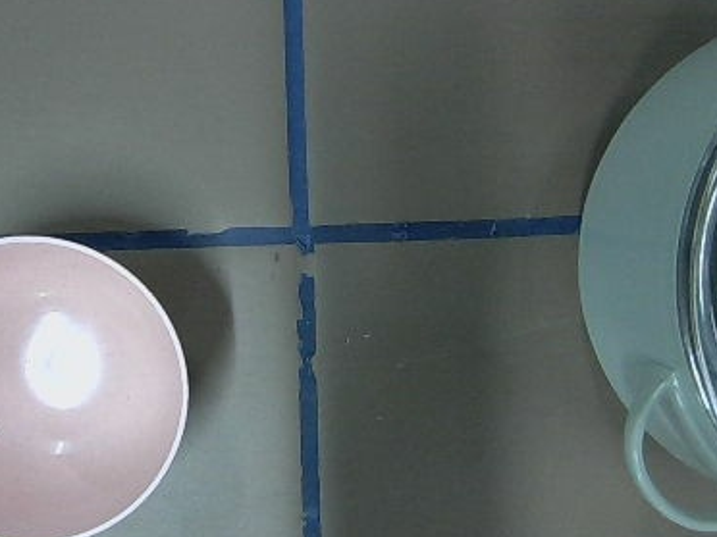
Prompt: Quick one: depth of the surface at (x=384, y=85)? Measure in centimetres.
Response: 48.1 cm from the camera.

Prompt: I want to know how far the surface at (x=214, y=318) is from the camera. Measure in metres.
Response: Roughly 0.484 m from the viewpoint.

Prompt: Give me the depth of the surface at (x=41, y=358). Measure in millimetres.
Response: I'd say 470 mm.

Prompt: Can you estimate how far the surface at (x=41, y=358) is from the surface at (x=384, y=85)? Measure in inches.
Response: 9.3 in or so.

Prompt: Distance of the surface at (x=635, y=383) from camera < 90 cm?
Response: yes

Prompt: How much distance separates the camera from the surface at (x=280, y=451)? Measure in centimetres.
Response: Depth: 49.2 cm.

